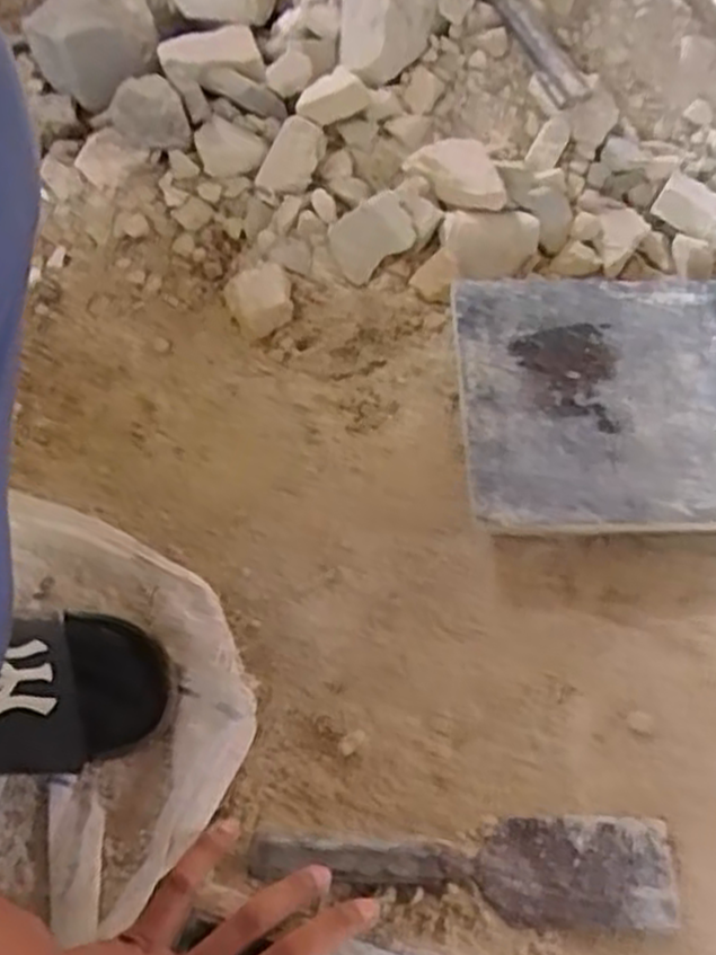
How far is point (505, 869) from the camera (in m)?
0.544
